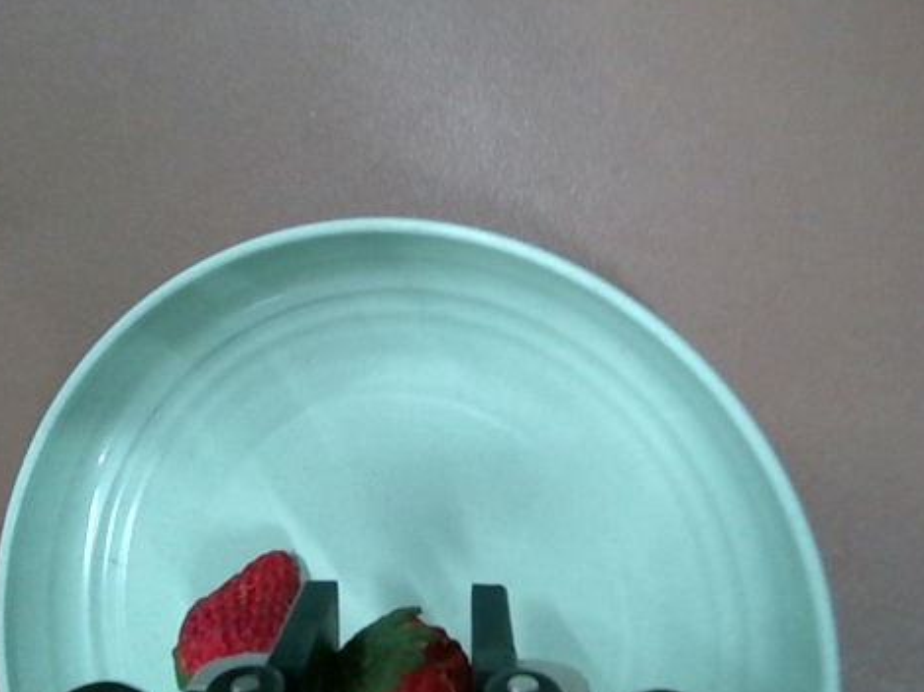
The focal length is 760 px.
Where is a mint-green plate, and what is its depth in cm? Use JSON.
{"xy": [429, 407], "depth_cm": 19.1}
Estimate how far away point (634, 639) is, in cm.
18.1
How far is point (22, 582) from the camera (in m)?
0.196
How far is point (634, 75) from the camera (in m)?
0.185
